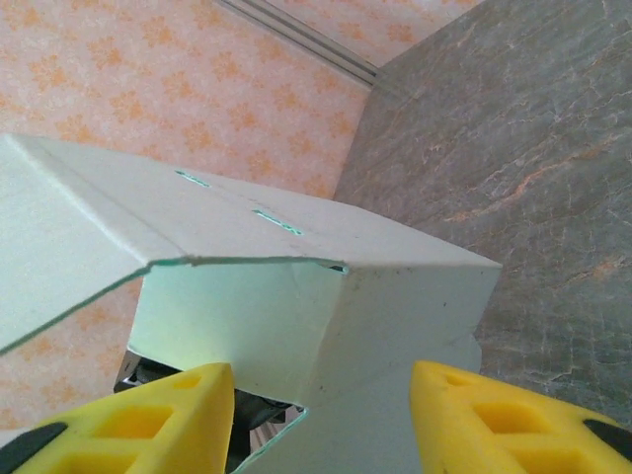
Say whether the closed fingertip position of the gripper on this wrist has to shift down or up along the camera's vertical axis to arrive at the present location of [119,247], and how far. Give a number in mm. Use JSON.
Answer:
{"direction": "up", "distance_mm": 33}

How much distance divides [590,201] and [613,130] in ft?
0.19

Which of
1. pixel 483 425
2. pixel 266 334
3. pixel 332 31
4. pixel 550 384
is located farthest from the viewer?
pixel 332 31

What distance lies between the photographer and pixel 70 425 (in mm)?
63

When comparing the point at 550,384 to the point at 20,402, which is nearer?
the point at 550,384

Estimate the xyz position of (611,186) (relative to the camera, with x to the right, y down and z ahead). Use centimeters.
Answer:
(21.6, -3.5, 28.3)

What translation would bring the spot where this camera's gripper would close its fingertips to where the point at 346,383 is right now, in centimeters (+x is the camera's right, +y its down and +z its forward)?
(0.7, 0.7, 1.6)

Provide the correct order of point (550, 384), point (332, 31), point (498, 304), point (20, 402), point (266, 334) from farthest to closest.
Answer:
point (332, 31) > point (20, 402) > point (498, 304) > point (550, 384) > point (266, 334)

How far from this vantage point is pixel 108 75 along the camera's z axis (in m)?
0.65

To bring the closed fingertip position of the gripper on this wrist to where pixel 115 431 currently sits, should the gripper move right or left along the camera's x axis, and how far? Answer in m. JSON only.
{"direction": "left", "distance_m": 0.037}

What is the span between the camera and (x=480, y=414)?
70 mm

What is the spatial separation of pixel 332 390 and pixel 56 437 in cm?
6.4

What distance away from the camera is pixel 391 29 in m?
0.66

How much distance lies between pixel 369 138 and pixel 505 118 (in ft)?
1.05

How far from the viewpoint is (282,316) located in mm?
96

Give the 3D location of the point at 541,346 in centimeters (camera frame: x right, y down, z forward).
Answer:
(16.8, 8.5, 29.0)

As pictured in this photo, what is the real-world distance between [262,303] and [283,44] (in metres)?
0.76

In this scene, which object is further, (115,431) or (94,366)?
(94,366)

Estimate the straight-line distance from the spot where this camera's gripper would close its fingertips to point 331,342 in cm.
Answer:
0.9

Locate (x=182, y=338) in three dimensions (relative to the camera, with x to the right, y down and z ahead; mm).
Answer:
(-37, 28, 103)

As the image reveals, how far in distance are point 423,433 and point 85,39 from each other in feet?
2.54

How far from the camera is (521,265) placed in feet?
1.08

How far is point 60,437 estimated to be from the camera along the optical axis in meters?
0.06

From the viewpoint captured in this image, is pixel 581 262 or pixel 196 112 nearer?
pixel 581 262

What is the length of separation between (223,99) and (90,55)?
0.22 meters

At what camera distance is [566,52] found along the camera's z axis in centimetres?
36.4

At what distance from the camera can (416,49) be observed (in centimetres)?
65.7
